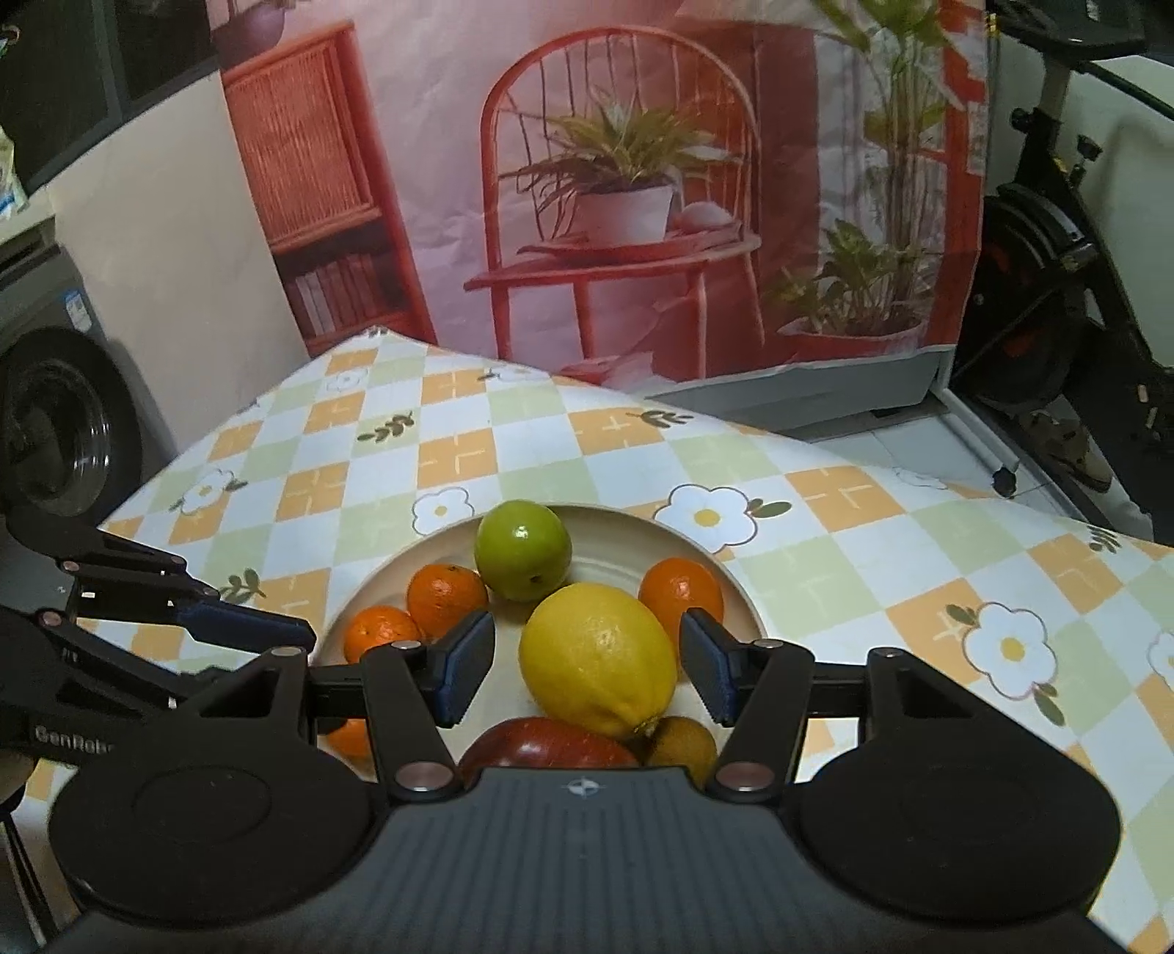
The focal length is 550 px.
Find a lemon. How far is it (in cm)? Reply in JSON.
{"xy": [596, 660], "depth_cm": 17.3}
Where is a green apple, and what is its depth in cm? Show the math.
Location: (523, 541)
Opposite edges: (522, 500), (522, 601)
Span in pixels = 601 − 500 = 101 px
True span ≈ 4.7 cm
Distance = focal length × true span ÷ span in pixels = 550 × 4.7 ÷ 101 = 25.6 cm
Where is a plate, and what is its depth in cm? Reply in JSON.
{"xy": [613, 544], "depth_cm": 26.5}
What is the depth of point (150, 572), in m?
0.167
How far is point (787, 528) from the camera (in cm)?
28.1
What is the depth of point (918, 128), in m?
0.659
